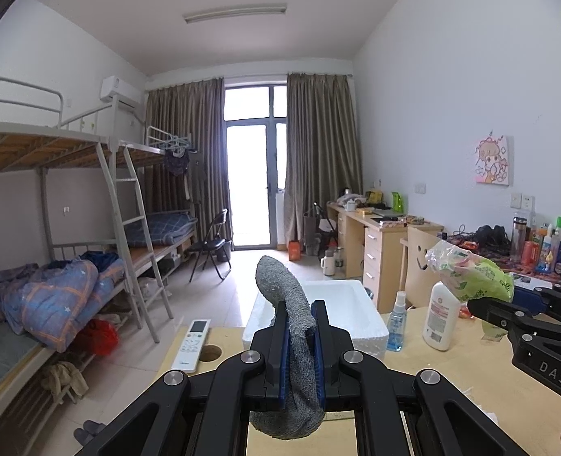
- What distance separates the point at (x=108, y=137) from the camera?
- About 1.400 m.
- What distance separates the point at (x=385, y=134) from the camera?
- About 2.626 m.
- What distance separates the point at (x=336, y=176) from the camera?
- About 3.602 m.
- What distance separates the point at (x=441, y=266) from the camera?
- About 0.149 m.
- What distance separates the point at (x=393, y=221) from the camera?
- About 1.779 m.
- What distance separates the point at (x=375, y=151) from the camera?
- About 3.012 m.
